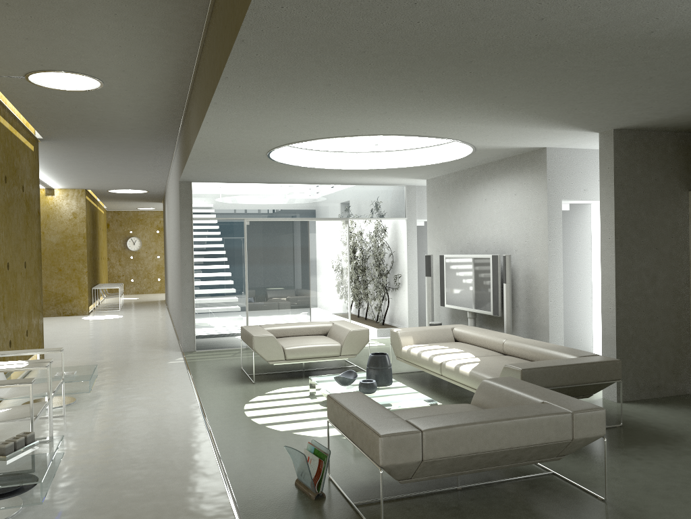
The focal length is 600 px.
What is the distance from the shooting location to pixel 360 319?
12.4 m

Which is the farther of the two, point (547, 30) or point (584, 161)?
point (584, 161)

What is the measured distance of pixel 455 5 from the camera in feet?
9.25

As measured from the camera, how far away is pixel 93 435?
5.18 m

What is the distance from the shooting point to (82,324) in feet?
44.9

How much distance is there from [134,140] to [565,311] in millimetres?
6664

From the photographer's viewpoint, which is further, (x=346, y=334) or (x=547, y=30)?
(x=346, y=334)

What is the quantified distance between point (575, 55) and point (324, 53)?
151cm

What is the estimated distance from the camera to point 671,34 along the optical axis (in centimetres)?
328

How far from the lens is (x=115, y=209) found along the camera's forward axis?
23.0 metres

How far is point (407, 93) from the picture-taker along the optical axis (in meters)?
4.40

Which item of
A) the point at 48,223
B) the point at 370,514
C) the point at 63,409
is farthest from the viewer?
the point at 48,223

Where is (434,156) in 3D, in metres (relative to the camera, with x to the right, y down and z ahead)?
(1.19, -1.37, 7.99)

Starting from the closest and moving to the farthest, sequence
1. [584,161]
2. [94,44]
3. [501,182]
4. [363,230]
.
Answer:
[94,44] → [584,161] → [501,182] → [363,230]

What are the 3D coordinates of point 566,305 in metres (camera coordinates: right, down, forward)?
(2.66, 0.55, 7.19)

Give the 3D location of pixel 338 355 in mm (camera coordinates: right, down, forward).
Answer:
(-88, 1190, 7405)

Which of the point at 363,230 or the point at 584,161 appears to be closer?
the point at 584,161

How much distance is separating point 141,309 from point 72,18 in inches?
538

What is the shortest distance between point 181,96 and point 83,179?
26.9 feet

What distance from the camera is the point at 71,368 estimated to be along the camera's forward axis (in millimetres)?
6683

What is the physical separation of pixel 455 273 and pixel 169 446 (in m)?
4.93

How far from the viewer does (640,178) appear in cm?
600

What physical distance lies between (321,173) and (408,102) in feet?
13.9
